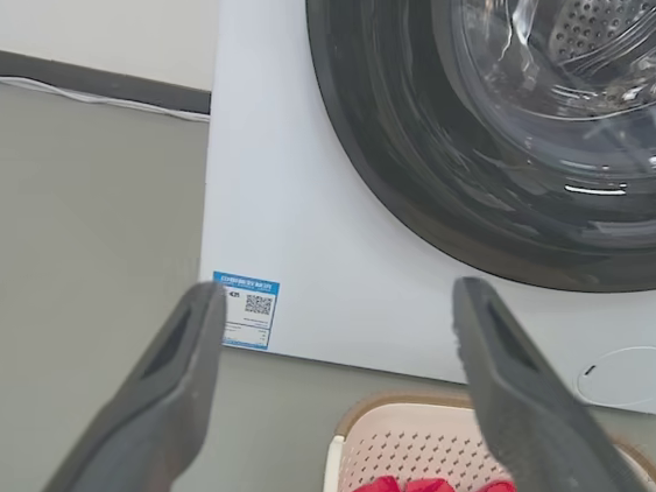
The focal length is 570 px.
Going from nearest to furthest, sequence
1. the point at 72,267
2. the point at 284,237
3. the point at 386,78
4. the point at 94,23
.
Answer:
the point at 386,78 → the point at 284,237 → the point at 72,267 → the point at 94,23

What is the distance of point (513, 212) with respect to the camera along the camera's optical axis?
0.47 meters

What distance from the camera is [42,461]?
1.785ft

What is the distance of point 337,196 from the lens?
0.49 meters

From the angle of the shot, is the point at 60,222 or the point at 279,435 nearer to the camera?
the point at 279,435

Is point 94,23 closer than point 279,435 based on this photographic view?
No

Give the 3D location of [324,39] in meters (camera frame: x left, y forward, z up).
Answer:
(0.003, 0.372, 0.138)

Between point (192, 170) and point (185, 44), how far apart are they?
0.698 ft

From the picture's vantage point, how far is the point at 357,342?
628 mm

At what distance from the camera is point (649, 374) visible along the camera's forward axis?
2.072ft

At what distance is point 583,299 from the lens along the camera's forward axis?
549 mm

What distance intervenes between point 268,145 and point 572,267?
0.28 m

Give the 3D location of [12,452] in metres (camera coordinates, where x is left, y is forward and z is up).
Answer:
(0.294, 0.545, -0.193)

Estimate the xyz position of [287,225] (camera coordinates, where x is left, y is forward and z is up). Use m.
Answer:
(0.037, 0.518, 0.018)

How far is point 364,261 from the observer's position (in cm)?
54.3

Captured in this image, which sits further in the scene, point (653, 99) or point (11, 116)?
point (11, 116)

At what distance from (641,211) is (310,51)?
30.0cm

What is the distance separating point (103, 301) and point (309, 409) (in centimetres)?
27.7

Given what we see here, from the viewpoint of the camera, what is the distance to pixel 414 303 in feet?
1.90

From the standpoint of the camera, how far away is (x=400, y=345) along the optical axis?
626 mm

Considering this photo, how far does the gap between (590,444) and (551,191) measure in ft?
1.40

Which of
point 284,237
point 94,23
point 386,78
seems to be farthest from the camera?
point 94,23
